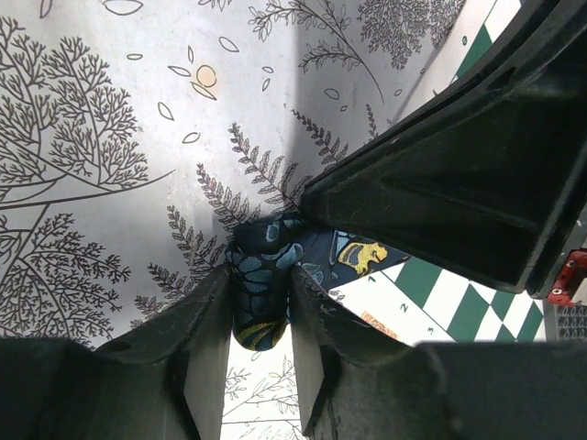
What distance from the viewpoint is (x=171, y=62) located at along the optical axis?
0.409ft

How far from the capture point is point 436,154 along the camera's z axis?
129mm

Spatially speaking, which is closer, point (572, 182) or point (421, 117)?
point (572, 182)

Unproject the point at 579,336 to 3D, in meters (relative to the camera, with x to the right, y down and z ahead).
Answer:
(0.278, 0.114, 0.402)

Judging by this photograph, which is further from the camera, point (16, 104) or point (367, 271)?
point (367, 271)

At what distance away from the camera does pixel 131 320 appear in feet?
0.43

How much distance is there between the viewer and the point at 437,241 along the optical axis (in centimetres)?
14.2

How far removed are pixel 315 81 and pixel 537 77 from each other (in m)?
0.08

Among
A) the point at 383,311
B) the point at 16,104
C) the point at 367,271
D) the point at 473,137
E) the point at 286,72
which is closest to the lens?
the point at 16,104

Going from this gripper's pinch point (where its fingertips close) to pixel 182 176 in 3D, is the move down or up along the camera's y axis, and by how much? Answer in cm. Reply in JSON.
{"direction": "up", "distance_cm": 3.5}

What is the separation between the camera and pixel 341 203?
0.14m

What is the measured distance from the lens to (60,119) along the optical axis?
10.8 cm

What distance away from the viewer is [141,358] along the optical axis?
6.4cm

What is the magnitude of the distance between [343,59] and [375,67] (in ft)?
0.07

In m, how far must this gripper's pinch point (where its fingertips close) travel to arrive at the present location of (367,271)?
0.06

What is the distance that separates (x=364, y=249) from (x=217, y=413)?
0.301ft

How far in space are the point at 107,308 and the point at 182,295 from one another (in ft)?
0.09

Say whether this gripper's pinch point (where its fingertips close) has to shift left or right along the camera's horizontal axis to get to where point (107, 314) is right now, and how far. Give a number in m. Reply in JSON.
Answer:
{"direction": "left", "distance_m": 0.048}

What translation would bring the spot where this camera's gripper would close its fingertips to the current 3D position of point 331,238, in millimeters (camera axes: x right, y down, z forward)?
(29, -13, 9)

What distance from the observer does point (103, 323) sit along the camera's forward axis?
0.409 feet

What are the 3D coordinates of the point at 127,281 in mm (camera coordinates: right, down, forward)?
(-55, 21, 128)

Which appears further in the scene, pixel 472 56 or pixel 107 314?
pixel 472 56

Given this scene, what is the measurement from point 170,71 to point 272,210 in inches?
2.55

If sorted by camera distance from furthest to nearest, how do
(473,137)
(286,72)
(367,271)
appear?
(367,271) → (286,72) → (473,137)

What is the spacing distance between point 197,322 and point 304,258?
2.62 inches

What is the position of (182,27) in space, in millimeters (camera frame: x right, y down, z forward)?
(-36, -62, 125)

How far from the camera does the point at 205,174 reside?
13.9 centimetres
